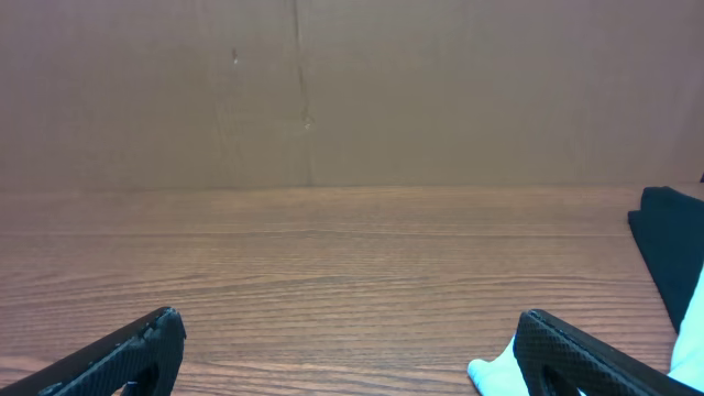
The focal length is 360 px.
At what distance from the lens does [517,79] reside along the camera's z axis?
1.798ft

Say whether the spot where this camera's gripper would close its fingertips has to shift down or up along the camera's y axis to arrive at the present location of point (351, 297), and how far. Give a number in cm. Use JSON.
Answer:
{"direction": "down", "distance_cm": 7.2}

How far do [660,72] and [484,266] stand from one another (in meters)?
0.427

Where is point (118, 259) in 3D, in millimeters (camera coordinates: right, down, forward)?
(-300, 81, 461)

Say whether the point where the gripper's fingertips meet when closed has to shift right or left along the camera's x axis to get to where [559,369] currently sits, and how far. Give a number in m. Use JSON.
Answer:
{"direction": "right", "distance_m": 0.046}

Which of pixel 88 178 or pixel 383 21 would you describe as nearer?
pixel 383 21

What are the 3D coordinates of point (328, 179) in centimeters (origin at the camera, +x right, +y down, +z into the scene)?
(-3.7, -3.0, 63.7)

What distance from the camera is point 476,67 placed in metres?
0.542

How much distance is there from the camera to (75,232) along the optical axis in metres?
0.529

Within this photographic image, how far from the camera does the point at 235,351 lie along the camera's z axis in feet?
1.050

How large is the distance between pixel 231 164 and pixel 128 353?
0.589 meters

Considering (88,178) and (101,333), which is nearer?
(101,333)

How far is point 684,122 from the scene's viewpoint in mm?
565

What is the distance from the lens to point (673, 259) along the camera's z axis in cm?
40.2

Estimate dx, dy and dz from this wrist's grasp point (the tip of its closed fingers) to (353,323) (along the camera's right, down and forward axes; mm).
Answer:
(5, 89, 251)

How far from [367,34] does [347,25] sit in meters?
0.033

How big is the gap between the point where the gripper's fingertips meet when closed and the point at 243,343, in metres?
0.272

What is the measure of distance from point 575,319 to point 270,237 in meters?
0.369

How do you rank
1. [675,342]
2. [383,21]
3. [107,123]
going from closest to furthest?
[675,342], [383,21], [107,123]

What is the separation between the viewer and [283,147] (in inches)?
24.21

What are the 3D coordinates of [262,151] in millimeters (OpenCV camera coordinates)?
(-150, -78, 619)

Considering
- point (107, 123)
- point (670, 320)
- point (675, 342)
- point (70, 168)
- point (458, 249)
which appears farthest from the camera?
point (70, 168)

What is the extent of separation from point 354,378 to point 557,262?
11.20 inches

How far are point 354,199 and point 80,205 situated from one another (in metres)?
0.480

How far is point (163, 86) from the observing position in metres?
0.576

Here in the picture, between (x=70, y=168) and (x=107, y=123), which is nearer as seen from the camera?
(x=107, y=123)

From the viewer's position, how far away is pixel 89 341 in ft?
1.103
